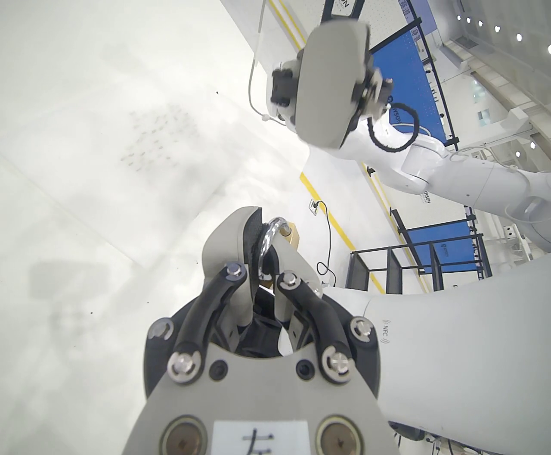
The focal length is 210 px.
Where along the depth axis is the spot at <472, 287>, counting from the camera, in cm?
Its depth is about 29.3cm.
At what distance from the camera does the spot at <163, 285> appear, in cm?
Roughly 27.2cm.
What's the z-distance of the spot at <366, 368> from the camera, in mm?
Its depth is about 64mm.
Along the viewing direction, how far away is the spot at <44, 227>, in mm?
The camera is 195mm from the spot at <44, 227>.
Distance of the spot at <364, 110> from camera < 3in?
No.
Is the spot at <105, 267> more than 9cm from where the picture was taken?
Yes.
